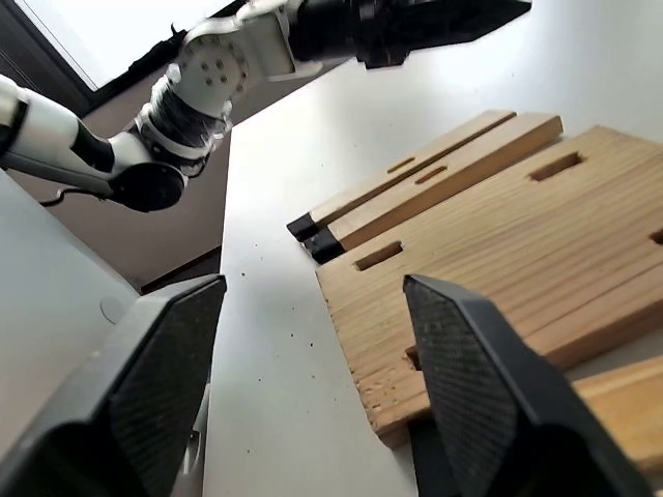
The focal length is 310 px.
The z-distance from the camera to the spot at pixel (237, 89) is 0.316 m.
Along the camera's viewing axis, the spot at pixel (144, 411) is 0.060 m out.
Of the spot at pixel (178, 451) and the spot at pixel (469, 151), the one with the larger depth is the spot at pixel (469, 151).
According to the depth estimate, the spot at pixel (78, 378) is 0.057 m from the camera.
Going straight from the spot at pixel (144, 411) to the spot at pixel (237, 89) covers 0.333 m.
